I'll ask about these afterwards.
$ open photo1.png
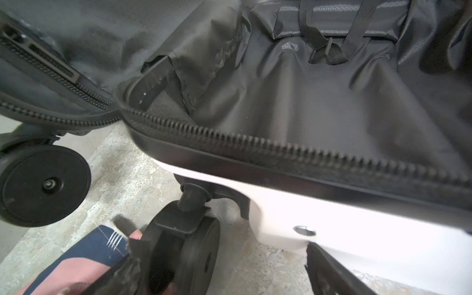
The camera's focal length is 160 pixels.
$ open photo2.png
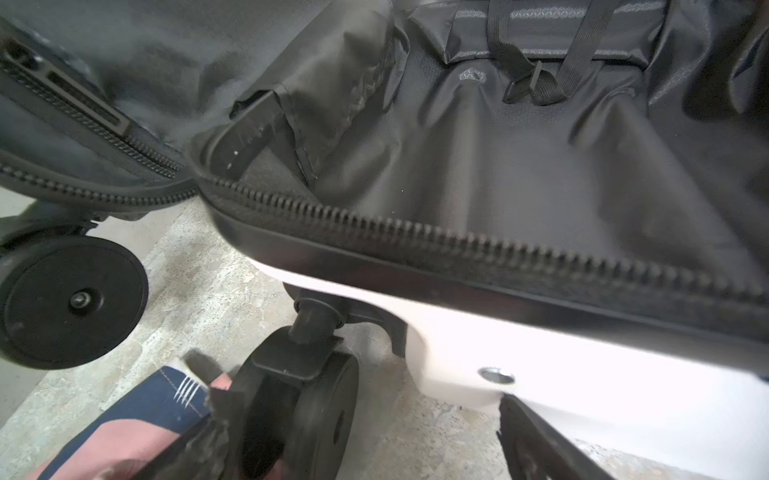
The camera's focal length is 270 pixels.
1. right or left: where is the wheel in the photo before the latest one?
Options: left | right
left
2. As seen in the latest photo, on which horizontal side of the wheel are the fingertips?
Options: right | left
right
